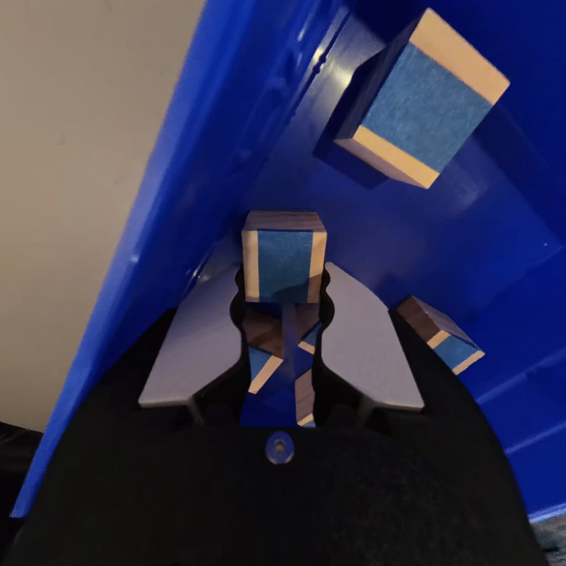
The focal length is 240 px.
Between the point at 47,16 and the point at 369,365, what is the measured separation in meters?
0.19

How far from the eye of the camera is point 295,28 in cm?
6.1

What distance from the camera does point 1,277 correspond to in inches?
6.44

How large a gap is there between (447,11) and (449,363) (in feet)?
0.57

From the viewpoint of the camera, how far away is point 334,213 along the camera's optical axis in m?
0.14

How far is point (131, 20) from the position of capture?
0.339ft

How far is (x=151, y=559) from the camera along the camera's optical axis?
3.6cm

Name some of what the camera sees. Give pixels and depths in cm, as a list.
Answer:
- wooden cube (283, 257): 11.4 cm
- blue bin (214, 153): 5.6 cm

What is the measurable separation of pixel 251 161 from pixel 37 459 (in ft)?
0.44

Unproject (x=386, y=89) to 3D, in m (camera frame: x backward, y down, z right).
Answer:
(-0.083, -0.068, 0.036)

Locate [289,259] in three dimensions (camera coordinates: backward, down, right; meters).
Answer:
(-0.115, -0.011, 0.003)

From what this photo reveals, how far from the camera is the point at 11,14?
0.10 meters

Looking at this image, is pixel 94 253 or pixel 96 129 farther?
pixel 94 253

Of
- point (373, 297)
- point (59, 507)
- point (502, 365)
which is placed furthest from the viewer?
point (502, 365)

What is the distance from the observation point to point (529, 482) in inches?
4.87

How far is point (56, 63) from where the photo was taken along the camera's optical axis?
0.11 metres

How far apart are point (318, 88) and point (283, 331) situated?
6.00 inches

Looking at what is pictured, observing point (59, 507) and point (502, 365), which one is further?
point (502, 365)
